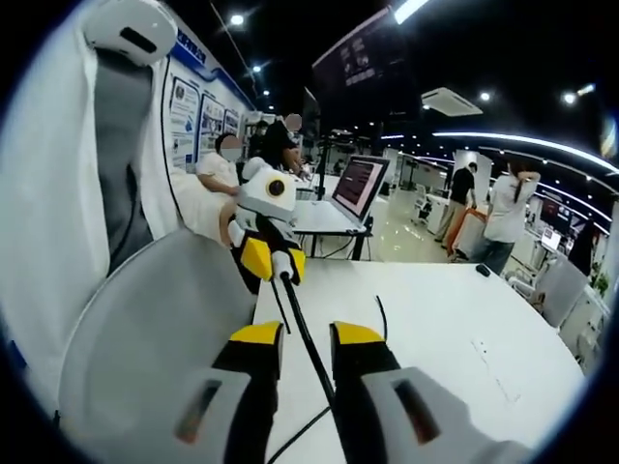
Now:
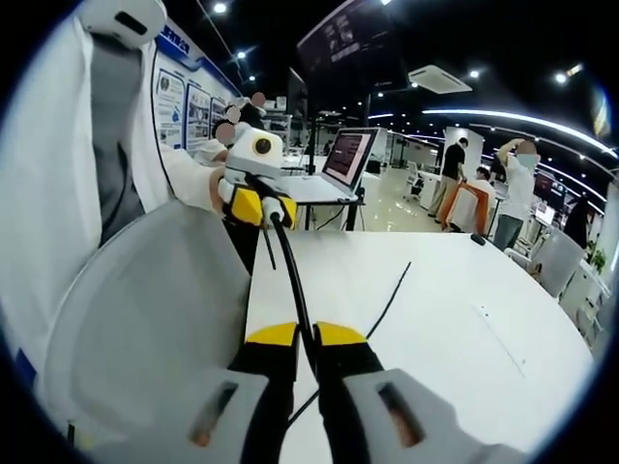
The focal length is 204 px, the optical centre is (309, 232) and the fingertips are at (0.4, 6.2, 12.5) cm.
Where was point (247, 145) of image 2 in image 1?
[260, 185]
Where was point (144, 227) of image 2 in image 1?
[152, 255]
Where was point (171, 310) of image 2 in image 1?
[176, 334]
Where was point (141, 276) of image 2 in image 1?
[149, 302]
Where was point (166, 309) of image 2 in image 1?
[171, 333]
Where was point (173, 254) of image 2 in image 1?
[180, 280]
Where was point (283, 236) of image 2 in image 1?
[291, 292]
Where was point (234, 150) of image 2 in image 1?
[247, 188]
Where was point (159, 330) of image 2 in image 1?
[163, 352]
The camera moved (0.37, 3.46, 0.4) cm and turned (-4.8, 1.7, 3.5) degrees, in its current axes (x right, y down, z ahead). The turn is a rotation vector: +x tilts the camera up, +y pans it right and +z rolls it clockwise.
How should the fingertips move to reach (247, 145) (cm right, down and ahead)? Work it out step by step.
Match in image 1: (260, 185)
Lens distortion: too large to triangulate
Estimated depth ≈ 23.7 cm
Right of the camera ≈ -8.0 cm
Down from the camera ≈ -11.2 cm
Offset = (right, down, depth) - fingertips = (-8.0, -11.2, 23.7) - (0.4, 6.2, 12.5) = (-8.4, -17.4, 11.2) cm
Between the fingers? no
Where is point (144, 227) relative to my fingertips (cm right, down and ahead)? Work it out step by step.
Match in image 1: (152, 255)
Lens distortion: too large to triangulate
Estimated depth ≈ 21.5 cm
Right of the camera ≈ -22.8 cm
Down from the camera ≈ -0.7 cm
Offset = (right, down, depth) - fingertips = (-22.8, -0.7, 21.5) - (0.4, 6.2, 12.5) = (-23.2, -6.9, 9.0) cm
Between the fingers? no
